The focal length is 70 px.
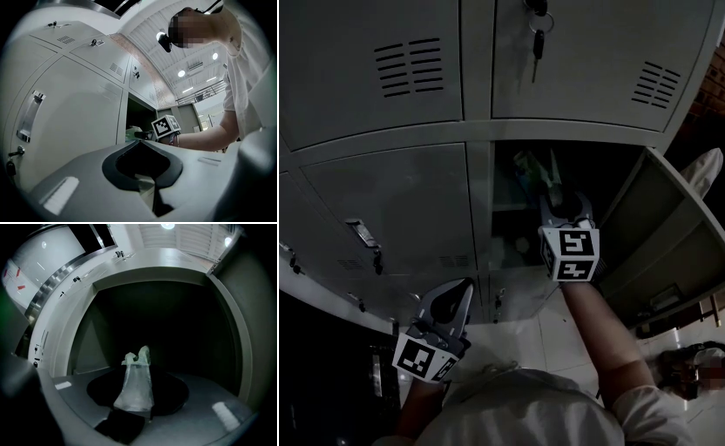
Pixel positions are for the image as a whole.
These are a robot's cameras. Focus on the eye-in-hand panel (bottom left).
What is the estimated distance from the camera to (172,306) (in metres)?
0.150

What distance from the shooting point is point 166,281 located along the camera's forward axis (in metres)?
0.095

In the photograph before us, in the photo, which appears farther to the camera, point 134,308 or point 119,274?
point 134,308

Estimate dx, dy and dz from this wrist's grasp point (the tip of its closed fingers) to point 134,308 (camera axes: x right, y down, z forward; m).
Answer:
(-0.003, -0.128, 0.079)

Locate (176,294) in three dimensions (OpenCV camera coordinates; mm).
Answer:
(80, -83, 114)

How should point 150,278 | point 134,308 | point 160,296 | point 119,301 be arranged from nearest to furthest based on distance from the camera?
point 150,278, point 160,296, point 119,301, point 134,308

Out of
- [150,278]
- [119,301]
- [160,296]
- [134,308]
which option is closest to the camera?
[150,278]

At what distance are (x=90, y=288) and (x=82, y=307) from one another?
0.055 m

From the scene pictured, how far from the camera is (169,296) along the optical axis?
0.408 ft

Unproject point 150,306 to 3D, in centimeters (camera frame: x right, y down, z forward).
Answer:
(3.3, -7.4, 16.6)

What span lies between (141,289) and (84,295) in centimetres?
12.6

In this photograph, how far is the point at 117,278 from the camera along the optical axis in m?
0.109

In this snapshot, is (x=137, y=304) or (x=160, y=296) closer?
(x=160, y=296)

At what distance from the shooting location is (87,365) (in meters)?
0.132

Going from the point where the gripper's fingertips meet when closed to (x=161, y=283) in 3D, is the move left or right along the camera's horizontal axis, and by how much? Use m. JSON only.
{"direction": "right", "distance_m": 0.051}

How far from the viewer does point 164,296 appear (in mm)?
128

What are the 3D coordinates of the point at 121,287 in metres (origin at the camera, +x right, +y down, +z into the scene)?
(-0.037, -0.103, 0.125)

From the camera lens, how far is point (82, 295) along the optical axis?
10.6 cm

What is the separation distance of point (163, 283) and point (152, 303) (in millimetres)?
59

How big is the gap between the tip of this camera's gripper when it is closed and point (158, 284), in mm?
155

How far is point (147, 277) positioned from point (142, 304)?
0.071 meters

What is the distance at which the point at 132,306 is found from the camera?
17.9cm

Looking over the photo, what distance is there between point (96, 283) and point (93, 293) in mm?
27

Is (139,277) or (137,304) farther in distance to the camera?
(137,304)

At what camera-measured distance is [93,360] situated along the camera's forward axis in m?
0.155
